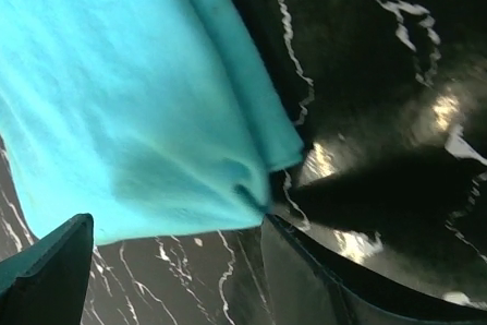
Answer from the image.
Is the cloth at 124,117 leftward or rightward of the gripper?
left

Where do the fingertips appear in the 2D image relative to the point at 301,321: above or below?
above

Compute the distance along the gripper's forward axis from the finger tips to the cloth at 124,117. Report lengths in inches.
1.2

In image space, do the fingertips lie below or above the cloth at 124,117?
below

